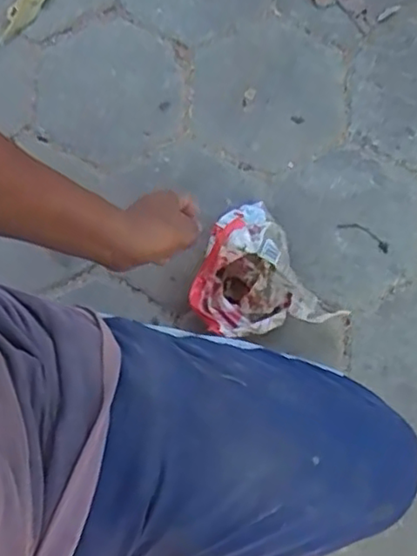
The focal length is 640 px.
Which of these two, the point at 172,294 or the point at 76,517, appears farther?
the point at 172,294

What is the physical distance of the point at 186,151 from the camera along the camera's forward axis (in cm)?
83.7

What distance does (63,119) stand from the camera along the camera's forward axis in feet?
2.872

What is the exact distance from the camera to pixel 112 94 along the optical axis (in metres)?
0.870

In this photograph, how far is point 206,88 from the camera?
86.0 cm

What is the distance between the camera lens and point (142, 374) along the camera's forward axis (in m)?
0.487

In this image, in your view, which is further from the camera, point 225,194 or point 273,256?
point 225,194

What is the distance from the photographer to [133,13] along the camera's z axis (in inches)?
34.99

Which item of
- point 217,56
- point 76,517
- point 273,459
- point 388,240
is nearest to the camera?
point 76,517

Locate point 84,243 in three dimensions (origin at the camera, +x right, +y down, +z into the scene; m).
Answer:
(-0.107, -0.028, 0.566)

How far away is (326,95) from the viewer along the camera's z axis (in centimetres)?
84.8

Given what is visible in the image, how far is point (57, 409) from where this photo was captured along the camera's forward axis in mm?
455

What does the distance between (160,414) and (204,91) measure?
514 mm

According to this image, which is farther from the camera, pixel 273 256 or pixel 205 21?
pixel 205 21

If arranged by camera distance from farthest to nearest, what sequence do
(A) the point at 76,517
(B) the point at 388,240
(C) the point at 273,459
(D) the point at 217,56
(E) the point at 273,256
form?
(D) the point at 217,56 → (B) the point at 388,240 → (E) the point at 273,256 → (C) the point at 273,459 → (A) the point at 76,517

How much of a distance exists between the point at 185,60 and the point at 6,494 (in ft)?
2.158

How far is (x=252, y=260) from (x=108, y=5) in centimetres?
40.9

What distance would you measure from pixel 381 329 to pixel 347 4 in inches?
16.78

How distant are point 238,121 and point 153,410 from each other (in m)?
0.477

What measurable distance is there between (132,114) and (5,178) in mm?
401

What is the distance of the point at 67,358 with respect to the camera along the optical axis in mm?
473

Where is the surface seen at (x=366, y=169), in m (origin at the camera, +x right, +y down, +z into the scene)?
(0.197, -0.133, 0.803)

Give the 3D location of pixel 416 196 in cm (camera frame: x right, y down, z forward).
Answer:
(26.0, -10.0, 80.0)
